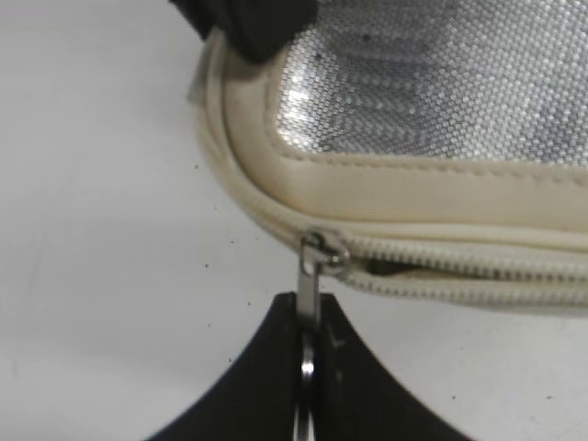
Is point x=16, y=240 more in the foreground than point x=569, y=412?
No.
What's the as-the-crow-flies distance from point x=62, y=144 to point x=569, y=412?
31.8cm.
What's the depth of point x=325, y=396 in this frame?
7.6cm.
How far off is point x=417, y=395 from whoever took this picture?
22.3cm.
Tell me: point x=62, y=144 or point x=410, y=163, which is nearer the camera?
Point x=410, y=163.
please estimate depth for point x=79, y=87
29.5cm.
